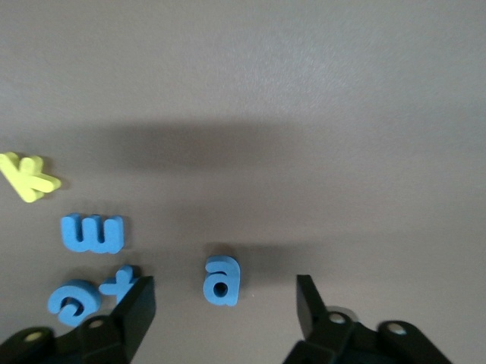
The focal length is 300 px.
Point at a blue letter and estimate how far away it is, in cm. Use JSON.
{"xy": [222, 283], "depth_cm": 19.9}
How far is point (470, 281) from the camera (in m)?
0.20
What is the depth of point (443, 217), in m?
0.19
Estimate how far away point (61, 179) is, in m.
0.18
